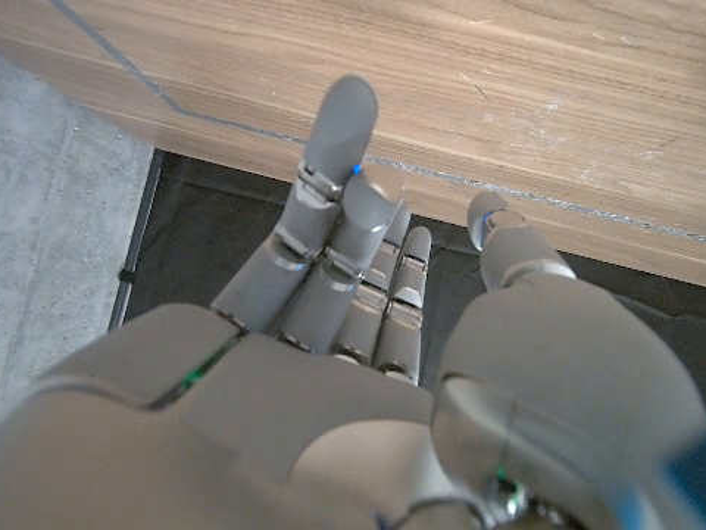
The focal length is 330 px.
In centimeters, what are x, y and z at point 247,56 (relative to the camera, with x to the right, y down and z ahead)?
(-9.3, -17.2, 30.7)

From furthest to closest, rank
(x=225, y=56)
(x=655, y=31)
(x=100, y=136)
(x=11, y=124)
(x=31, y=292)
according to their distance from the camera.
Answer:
(x=100, y=136)
(x=31, y=292)
(x=11, y=124)
(x=225, y=56)
(x=655, y=31)

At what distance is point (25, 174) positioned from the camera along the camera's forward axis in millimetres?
541

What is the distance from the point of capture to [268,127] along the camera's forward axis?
455mm

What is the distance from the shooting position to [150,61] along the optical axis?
1.206 ft

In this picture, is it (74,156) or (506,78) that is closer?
(506,78)

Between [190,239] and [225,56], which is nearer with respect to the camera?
[225,56]

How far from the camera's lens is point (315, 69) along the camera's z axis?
297mm

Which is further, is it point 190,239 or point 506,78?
point 190,239

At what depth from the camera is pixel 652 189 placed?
1.065 feet

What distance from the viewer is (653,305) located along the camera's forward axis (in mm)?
653

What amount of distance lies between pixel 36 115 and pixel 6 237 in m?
0.18

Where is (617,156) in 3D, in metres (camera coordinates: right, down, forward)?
(0.243, -0.092, 0.289)

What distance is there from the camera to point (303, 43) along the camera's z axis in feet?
0.88

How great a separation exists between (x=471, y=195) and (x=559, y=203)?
0.386ft

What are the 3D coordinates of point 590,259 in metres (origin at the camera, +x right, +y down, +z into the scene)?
(0.509, -0.010, 0.669)

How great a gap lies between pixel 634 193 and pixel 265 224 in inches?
24.62

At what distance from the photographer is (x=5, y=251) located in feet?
1.75

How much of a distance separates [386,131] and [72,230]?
608mm

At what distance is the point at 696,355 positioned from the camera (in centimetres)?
64.0

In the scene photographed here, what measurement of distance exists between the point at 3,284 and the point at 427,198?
0.68m

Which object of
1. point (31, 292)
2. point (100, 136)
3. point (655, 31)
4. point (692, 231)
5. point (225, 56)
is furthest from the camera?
point (100, 136)

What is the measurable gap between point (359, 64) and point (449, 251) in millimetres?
478
